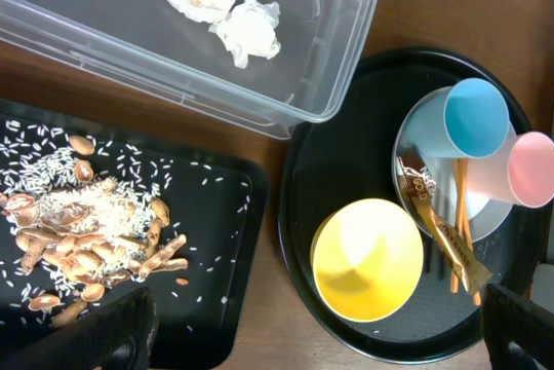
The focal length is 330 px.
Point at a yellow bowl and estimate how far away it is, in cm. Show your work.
Pixel: (366, 247)
Edges: (316, 286), (418, 235)
Size in pixels = √((418 - 316)² + (286 - 235)²) = 114 px
Physical size ≈ 11.8 cm
Depth = focal length × physical size / size in pixels = 330 × 11.8 / 114 = 34.2 cm
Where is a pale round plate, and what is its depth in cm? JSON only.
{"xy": [487, 210], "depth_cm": 42.3}
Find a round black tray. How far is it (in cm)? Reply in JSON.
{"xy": [337, 171], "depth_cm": 36.5}
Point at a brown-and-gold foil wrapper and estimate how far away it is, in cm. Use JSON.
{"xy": [419, 184], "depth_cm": 37.2}
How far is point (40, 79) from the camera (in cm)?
27.9
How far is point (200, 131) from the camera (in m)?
0.321
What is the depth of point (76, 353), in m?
0.065
